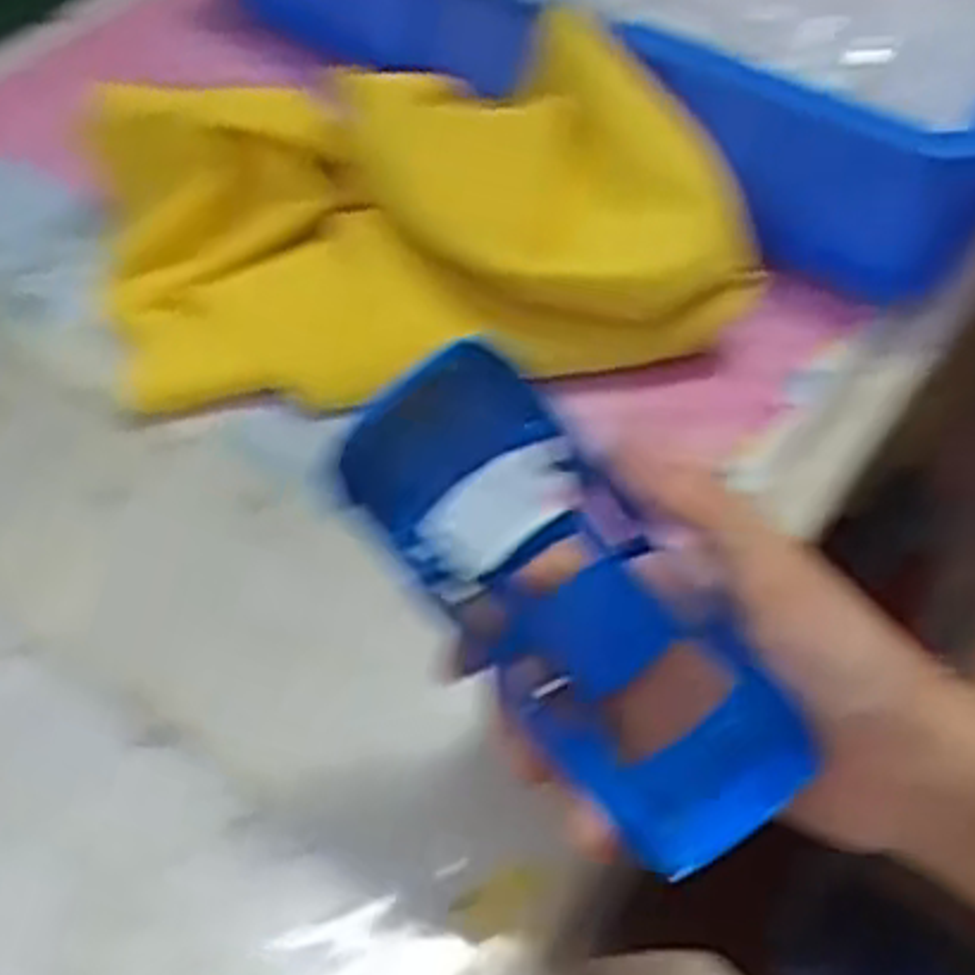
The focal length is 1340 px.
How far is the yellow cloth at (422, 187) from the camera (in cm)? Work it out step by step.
Edge pixels: (106, 288), (742, 195)
Real size ~ 23.1 cm
Size in pixels = sqrt((742 - 106)**2 + (288 - 195)**2) = 643 px
Depth = focal length * real size / size in pixels = 1340 * 23.1 / 643 = 48.1 cm
